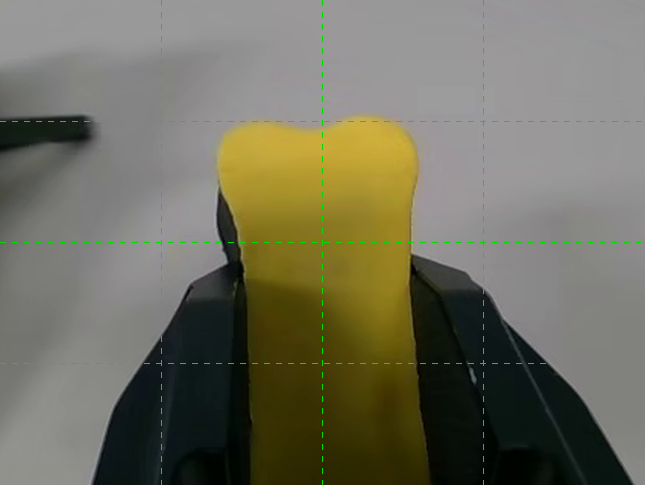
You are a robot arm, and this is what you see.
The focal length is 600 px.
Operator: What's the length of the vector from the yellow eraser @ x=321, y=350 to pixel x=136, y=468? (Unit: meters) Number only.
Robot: 0.034
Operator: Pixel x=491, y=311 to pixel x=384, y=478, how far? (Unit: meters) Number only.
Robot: 0.029
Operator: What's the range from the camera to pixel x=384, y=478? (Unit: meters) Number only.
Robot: 0.086
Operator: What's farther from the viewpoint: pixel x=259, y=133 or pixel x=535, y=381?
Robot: pixel x=259, y=133
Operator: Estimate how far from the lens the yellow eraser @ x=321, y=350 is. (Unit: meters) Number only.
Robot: 0.087
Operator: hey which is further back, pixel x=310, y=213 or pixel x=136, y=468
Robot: pixel x=310, y=213
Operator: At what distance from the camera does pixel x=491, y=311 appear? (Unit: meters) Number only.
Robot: 0.077
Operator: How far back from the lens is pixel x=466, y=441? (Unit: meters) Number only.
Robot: 0.070
